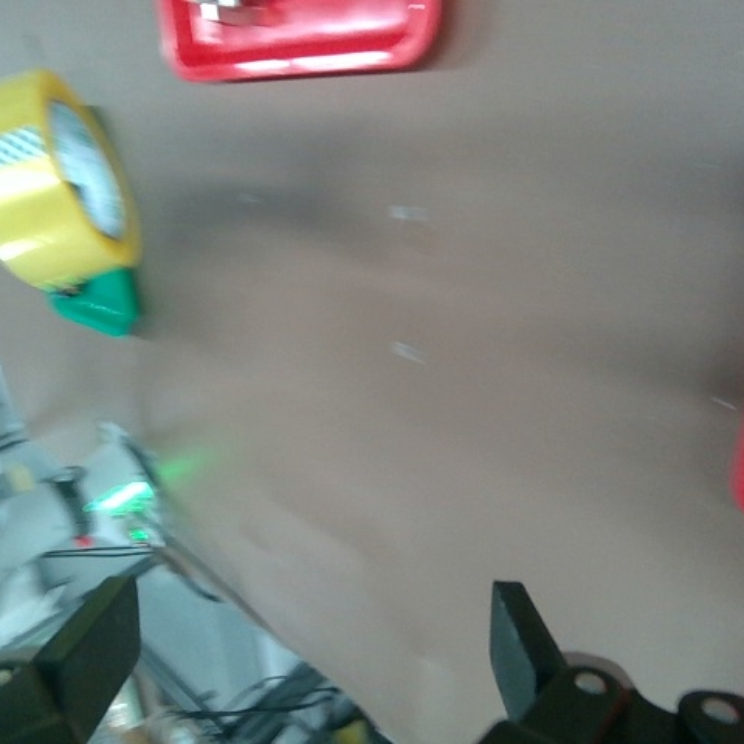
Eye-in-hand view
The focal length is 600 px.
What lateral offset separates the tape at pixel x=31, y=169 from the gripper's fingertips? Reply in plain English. Should be 14.6 centimetres to the left.
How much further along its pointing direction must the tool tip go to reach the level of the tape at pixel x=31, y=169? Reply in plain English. Approx. 14.1 centimetres.
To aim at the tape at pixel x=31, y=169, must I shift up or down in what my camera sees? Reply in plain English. Up, as the camera sees it.
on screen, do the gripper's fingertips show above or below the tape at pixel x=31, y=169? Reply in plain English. The gripper's fingertips appear below the tape at pixel x=31, y=169 in the shot.
